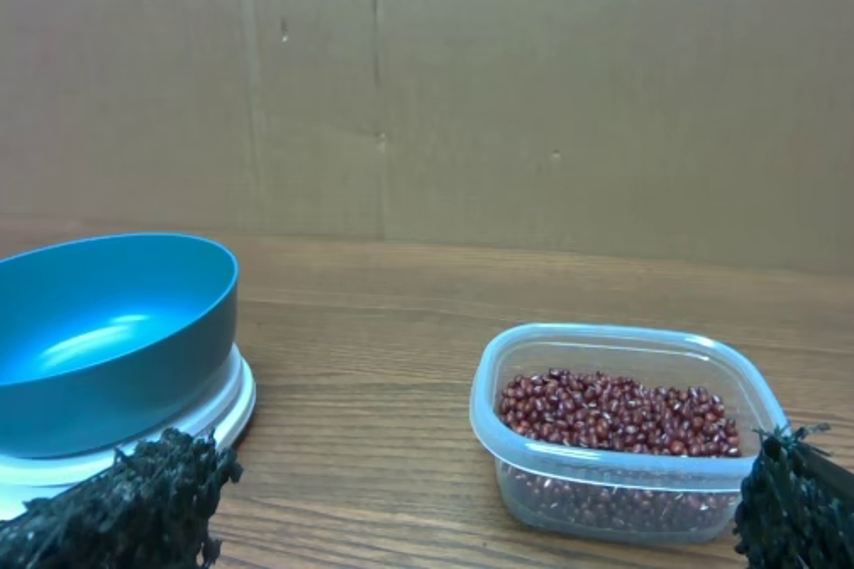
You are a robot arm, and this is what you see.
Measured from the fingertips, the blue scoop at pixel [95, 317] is 38.9 centimeters away.
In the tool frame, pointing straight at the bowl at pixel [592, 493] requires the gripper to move down.
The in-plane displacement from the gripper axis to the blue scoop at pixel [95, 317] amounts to 27.2 centimeters left and 12.0 centimeters down.
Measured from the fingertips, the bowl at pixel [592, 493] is 19.1 centimeters away.
